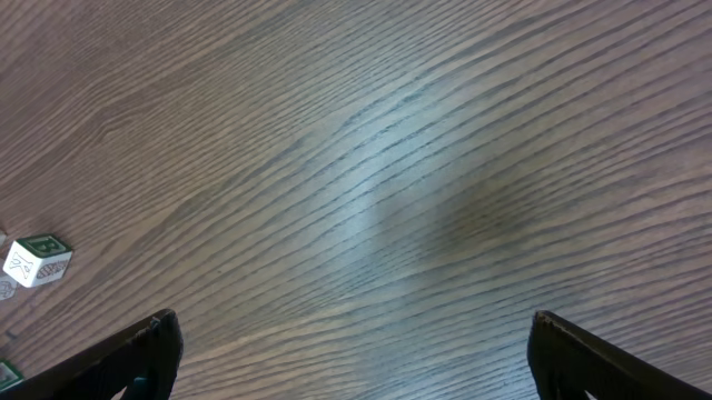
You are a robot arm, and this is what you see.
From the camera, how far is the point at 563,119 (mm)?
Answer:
226
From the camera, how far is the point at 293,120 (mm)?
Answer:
264
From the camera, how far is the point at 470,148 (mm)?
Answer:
239
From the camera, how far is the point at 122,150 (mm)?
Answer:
298
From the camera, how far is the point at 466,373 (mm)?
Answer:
255
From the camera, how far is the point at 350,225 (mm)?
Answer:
262
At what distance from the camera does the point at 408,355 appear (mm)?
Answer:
263
